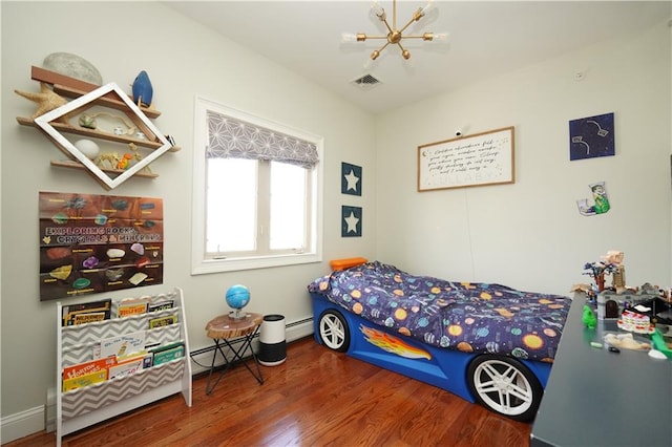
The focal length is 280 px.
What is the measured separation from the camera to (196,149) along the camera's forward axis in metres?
2.17

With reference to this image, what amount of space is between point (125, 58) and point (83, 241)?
1228 millimetres

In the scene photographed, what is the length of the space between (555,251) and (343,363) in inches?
84.8

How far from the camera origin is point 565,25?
217 cm

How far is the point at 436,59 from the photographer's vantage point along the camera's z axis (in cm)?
260

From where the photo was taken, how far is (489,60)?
2615 millimetres

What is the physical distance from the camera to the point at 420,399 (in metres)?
1.87

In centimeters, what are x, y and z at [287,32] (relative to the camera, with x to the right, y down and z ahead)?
(-40, -158, 229)

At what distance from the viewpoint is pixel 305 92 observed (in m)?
2.97

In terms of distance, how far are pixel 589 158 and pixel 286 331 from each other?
3124 millimetres

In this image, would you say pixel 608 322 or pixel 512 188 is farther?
pixel 512 188

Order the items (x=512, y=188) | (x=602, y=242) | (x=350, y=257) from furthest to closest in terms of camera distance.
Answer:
(x=350, y=257)
(x=512, y=188)
(x=602, y=242)

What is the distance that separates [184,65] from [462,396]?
10.2 ft

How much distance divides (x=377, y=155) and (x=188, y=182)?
251cm

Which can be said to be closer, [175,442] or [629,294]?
[629,294]

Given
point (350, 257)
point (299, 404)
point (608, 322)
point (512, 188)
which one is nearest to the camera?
point (608, 322)

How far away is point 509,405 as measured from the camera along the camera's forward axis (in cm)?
171

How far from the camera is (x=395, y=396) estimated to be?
6.25ft

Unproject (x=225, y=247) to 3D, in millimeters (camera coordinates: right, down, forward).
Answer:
(-976, 208, 2445)

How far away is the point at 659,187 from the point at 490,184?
116 cm

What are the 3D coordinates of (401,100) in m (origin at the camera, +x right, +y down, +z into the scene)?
(0.81, -1.52, 3.42)

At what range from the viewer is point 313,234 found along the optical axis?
10.1ft

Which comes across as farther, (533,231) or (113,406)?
(533,231)
